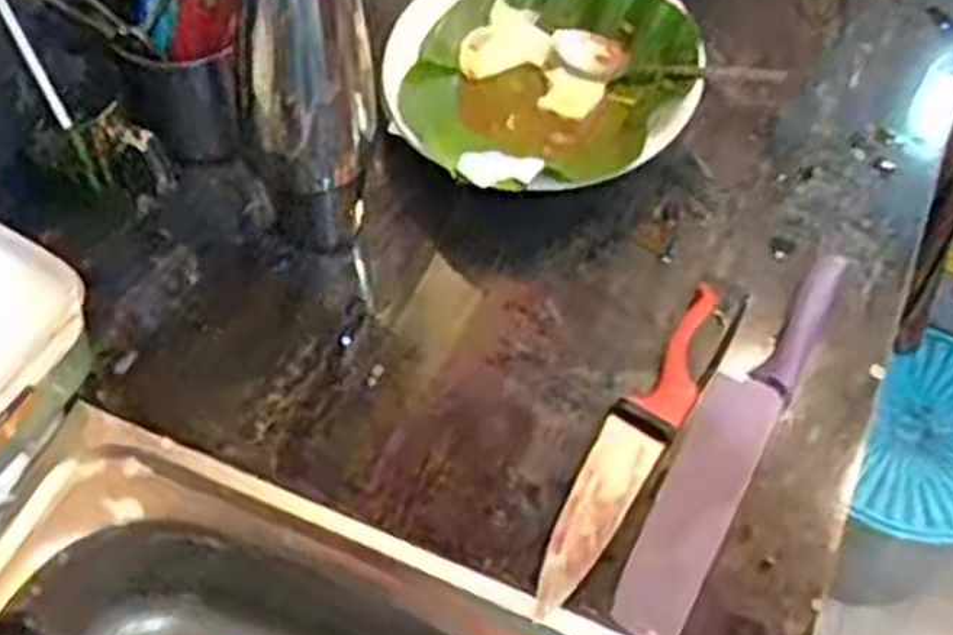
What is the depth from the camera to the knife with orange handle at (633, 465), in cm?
70.3
